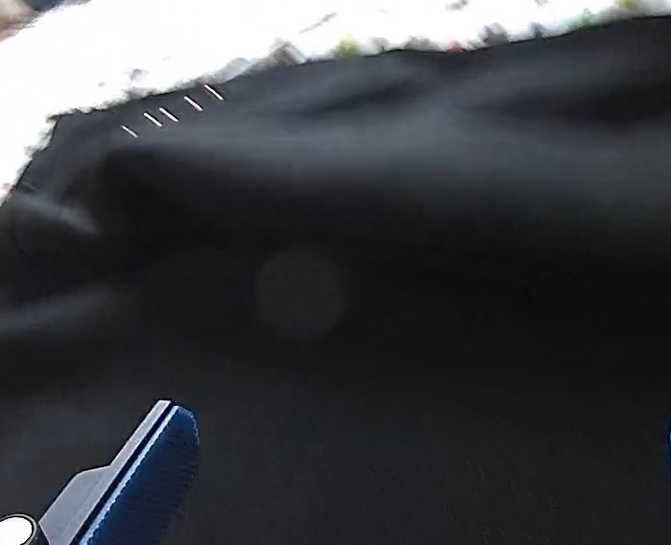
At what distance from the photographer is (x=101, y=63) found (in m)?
0.564

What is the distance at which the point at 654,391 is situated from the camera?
15.7 cm

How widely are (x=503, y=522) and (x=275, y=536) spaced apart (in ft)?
0.242

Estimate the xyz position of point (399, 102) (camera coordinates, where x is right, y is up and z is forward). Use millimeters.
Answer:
(32, 88, 294)

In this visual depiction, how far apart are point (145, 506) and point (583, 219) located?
0.152m

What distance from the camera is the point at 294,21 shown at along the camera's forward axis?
1.463 feet

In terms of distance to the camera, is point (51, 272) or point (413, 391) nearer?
point (413, 391)

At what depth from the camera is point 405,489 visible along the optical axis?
0.173m

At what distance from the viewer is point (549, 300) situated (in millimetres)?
184

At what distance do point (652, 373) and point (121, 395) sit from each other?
0.683 feet

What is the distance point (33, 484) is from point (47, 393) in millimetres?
47

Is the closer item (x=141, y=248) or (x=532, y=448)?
(x=532, y=448)

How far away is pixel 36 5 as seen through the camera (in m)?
0.909

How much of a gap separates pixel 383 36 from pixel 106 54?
358 mm

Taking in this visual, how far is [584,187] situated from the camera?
18.7cm

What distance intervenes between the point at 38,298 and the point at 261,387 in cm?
16.5

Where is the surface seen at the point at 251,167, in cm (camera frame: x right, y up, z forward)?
(-3.6, 4.4, 24.4)

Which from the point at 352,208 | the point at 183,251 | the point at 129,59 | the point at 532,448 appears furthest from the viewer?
the point at 129,59

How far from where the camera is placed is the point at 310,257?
23.5cm

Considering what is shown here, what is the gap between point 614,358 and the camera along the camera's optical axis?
169 mm

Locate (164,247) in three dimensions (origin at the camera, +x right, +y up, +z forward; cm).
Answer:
(-8.2, 1.1, 27.4)

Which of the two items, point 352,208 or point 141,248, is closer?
point 352,208

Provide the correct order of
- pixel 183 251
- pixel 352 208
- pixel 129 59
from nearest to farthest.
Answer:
1. pixel 352 208
2. pixel 183 251
3. pixel 129 59
